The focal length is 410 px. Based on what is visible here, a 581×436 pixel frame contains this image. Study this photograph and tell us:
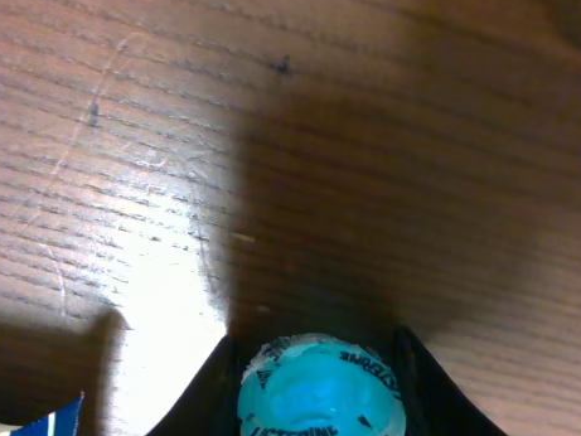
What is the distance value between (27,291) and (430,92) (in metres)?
0.10

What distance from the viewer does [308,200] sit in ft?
0.28

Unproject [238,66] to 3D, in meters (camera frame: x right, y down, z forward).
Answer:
(-0.010, -0.029, 0.077)

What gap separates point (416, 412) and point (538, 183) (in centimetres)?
5.3

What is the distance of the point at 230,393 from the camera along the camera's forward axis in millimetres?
77

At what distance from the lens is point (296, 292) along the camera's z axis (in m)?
0.09

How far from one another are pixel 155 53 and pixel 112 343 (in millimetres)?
65

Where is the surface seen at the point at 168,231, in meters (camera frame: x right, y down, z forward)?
(-0.026, 0.003, 0.088)

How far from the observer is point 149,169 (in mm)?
84

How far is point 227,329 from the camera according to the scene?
3.73 inches

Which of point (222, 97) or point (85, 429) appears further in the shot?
point (85, 429)

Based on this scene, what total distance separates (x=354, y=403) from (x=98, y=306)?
0.06 metres

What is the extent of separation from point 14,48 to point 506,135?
0.10 meters

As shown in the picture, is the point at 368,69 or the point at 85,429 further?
the point at 85,429

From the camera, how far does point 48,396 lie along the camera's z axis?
0.10 metres

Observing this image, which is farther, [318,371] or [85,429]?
[85,429]

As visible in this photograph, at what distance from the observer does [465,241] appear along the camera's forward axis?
8.7cm

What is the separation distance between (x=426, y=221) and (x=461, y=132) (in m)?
0.02

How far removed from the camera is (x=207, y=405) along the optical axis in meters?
0.07

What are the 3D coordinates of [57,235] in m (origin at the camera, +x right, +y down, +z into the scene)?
(-0.050, 0.004, 0.089)

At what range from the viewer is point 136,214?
0.09 m
